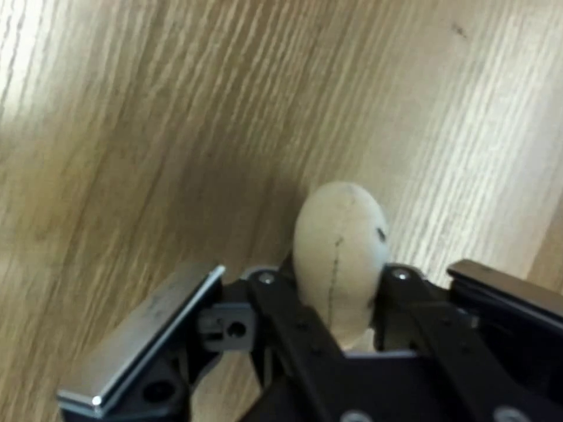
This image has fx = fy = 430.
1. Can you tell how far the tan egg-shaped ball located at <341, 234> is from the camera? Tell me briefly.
13.6cm from the camera.
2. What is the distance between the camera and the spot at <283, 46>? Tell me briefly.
Somewhere near 16.2cm.
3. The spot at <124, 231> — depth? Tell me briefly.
About 16.0cm.
